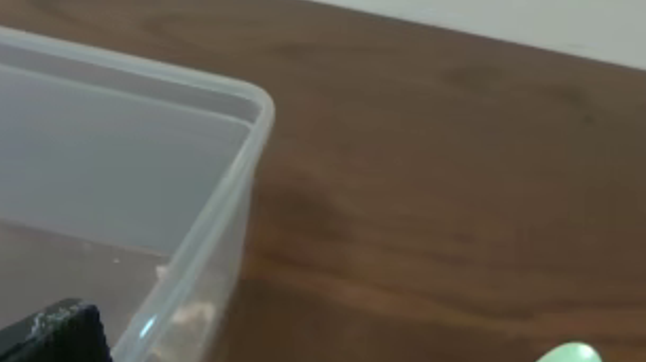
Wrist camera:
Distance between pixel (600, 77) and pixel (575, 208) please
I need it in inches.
Approximately 7.9 in.
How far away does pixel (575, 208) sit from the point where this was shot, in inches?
16.2 in.
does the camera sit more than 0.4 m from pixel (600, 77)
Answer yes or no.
Yes
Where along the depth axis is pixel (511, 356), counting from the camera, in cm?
I'd estimate 31.7 cm.
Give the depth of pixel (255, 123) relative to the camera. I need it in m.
It's about 0.291 m away.
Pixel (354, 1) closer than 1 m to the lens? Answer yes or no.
Yes
